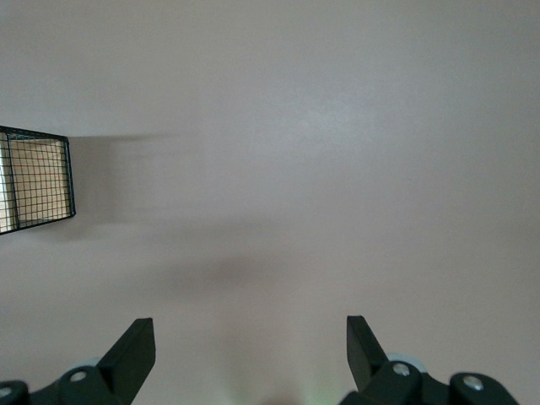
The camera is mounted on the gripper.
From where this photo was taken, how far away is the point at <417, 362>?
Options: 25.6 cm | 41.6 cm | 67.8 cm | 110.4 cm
67.8 cm
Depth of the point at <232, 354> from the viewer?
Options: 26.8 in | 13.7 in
26.8 in
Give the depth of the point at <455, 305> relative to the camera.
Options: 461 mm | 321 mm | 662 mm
662 mm
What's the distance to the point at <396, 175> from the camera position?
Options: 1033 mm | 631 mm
631 mm
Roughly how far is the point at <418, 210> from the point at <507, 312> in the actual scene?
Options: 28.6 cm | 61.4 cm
28.6 cm
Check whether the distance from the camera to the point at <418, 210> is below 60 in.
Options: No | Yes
Yes
